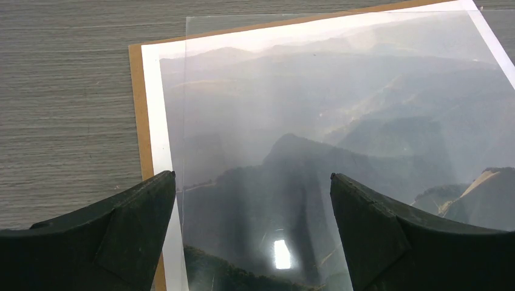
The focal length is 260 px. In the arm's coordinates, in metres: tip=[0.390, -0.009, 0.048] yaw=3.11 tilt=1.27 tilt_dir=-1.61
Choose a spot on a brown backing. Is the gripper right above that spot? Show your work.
Brown backing: pixel (135, 48)
Where the gripper would land: (252, 190)
Error right in the image ≈ -0.097 m
Error up in the image ≈ 0.114 m
Image right, in the arm's axes = (cos(yaw), sin(yaw)) = (cos(3.11), sin(3.11)) = (-1.000, 0.032)
Image up, in the arm's axes = (-sin(yaw), cos(yaw)) = (-0.032, -1.000)
Move = error right × image right + error up × image up = -0.097 × (-1.000, 0.032) + 0.114 × (-0.032, -1.000) = (0.093, -0.117) m
New position = tip + move = (0.390, -0.009) + (0.093, -0.117) = (0.483, -0.126) m
Distance to move = √(0.093² + (-0.117)²) = 0.149 m
Lined up (within 0.02 m)? 0.149 ≥ 0.02, so no
